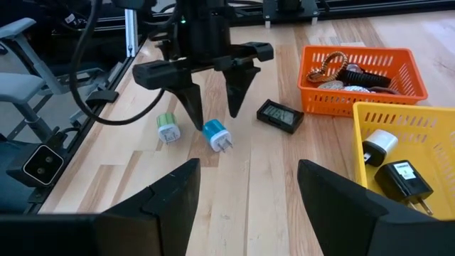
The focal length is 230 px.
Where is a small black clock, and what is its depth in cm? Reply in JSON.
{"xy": [283, 117], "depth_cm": 34.1}
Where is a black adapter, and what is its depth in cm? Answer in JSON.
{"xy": [403, 185], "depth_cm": 23.1}
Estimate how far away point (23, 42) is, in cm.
104.2
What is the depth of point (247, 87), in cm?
31.3
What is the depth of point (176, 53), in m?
0.293
